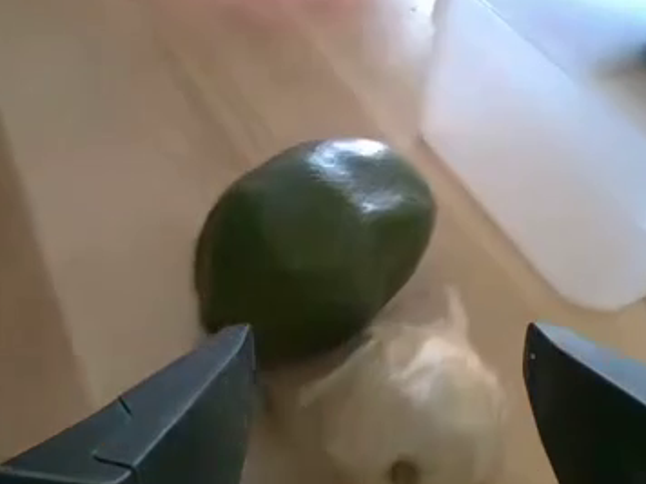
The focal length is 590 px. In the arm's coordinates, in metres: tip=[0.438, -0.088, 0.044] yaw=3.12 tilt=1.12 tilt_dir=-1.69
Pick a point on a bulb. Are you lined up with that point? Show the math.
Bulb: at (409, 410)
Spot straight below the gripper: (376, 401)
Error right in the picture ≈ 0.007 m
Error up in the picture ≈ -0.002 m
Picture right, in the arm's axes = (cos(yaw), sin(yaw)) = (cos(3.12), sin(3.12)) = (-1.000, 0.022)
Picture up, in the arm's axes = (-sin(yaw), cos(yaw)) = (-0.022, -1.000)
Move = error right × picture right + error up × picture up = 0.007 × (-1.000, 0.022) + (-0.002) × (-0.022, -1.000) = (-0.007, 0.002) m
Goal = tip + move = (0.438, -0.088) + (-0.007, 0.002) = (0.431, -0.086) m
Length of the move = √((-0.007)² + 0.002²) = 0.007 m
Lined up (within 0.02 m)? 0.007 < 0.02, so yes
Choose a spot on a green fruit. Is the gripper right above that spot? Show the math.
Green fruit: at (318, 247)
Spot straight below the gripper: (376, 401)
Error right in the picture ≈ -0.015 m
Error up in the picture ≈ 0.036 m
Picture right, in the arm's axes = (cos(yaw), sin(yaw)) = (cos(3.12), sin(3.12)) = (-1.000, 0.022)
Picture up, in the arm's axes = (-sin(yaw), cos(yaw)) = (-0.022, -1.000)
Move = error right × picture right + error up × picture up = -0.015 × (-1.000, 0.022) + 0.036 × (-0.022, -1.000) = (0.014, -0.036) m
Goal = tip + move = (0.438, -0.088) + (0.014, -0.036) = (0.452, -0.124) m
Length of the move = √(0.014² + (-0.036)²) = 0.039 m
Lined up (within 0.02 m)? 0.039 ≥ 0.02, so no
